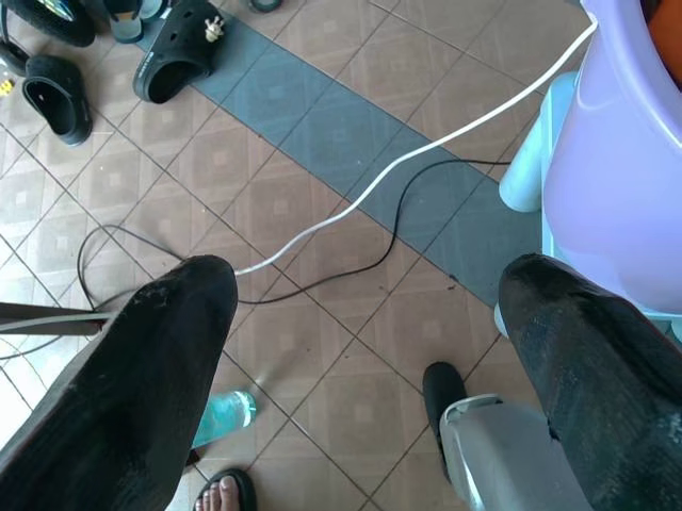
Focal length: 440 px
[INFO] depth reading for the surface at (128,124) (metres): 1.054
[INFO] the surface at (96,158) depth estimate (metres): 1.059
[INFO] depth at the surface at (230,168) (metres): 0.961
